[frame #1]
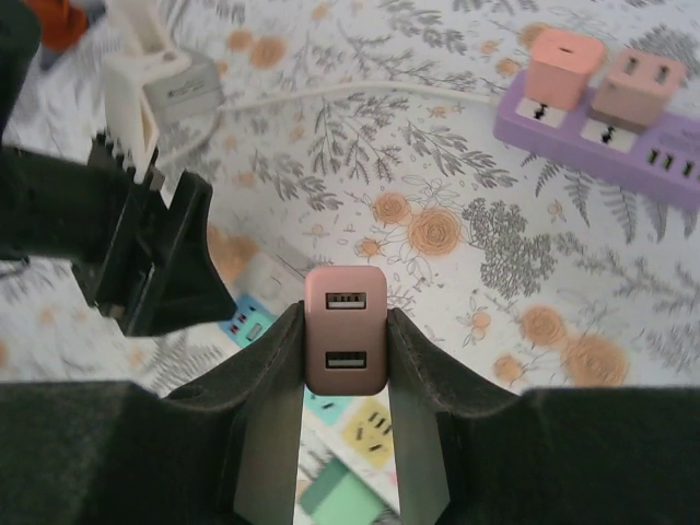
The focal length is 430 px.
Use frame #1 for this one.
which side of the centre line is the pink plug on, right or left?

right

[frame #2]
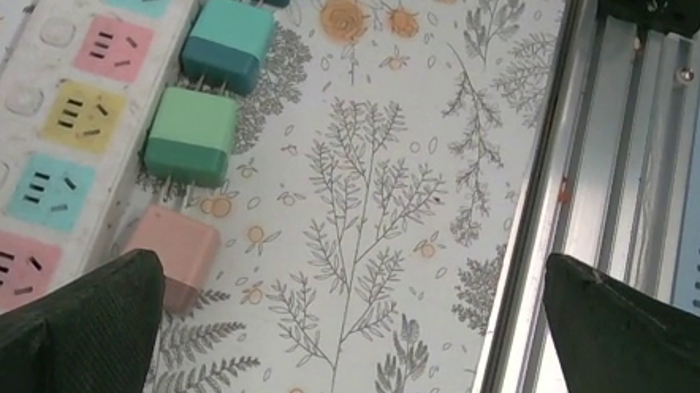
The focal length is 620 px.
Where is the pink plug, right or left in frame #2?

left

